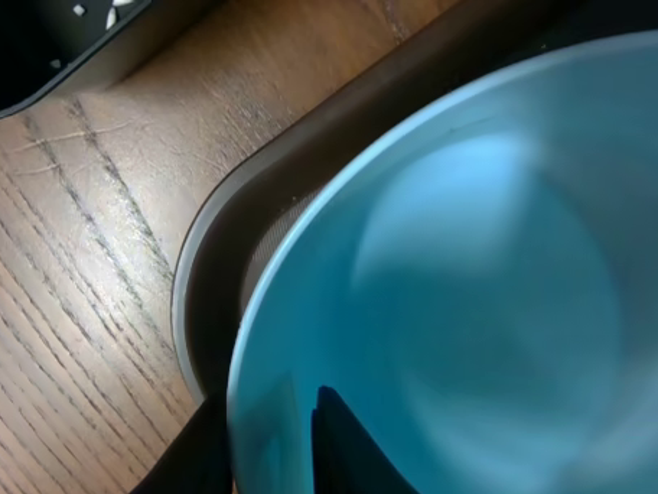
Input: Determine the left-right offset of the brown serving tray located at (489, 33) from the fingertips.
Output: Right: 46mm
Input: From the camera's perspective on the wrist, up or down to point at the brown serving tray located at (489, 33)?
Output: Up
Input: How far does the hand have to reach forward to get level with the brown serving tray located at (489, 33)?
Output: 32mm
